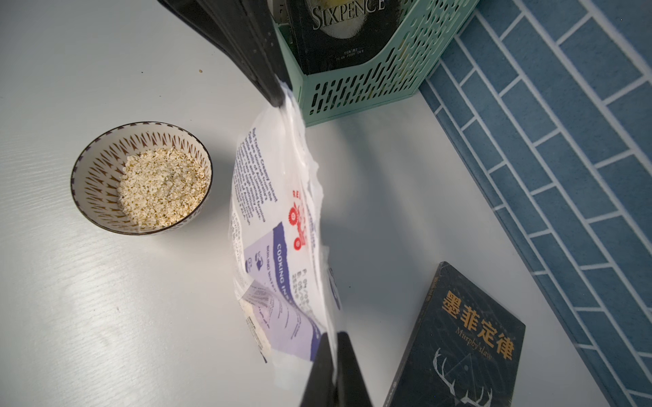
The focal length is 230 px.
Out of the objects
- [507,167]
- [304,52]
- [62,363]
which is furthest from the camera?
[507,167]

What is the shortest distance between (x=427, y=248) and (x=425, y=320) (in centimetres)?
10.0

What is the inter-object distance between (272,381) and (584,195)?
0.46 meters

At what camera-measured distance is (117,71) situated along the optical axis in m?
0.32

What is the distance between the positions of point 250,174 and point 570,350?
1.785ft

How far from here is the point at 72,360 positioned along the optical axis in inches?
8.37

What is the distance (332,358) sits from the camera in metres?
0.07

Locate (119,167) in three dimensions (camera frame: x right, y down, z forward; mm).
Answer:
(-225, -44, 245)

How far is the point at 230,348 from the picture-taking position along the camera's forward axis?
0.25 meters

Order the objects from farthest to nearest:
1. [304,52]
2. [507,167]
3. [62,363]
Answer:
[507,167] > [304,52] > [62,363]

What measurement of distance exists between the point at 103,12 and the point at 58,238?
0.33m

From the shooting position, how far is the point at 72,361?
8.36 inches

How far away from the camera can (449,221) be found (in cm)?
38.8

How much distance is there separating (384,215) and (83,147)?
0.40 m

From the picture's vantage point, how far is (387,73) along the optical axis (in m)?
0.36

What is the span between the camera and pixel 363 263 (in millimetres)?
320

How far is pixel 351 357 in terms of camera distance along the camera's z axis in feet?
0.24

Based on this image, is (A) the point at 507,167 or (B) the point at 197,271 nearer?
(B) the point at 197,271

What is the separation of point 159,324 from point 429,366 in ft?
1.03

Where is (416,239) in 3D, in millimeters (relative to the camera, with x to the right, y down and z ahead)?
(136, 42, 358)

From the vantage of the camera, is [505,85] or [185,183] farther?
[505,85]

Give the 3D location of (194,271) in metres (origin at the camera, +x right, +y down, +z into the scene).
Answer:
(-0.154, 0.065, 0.262)
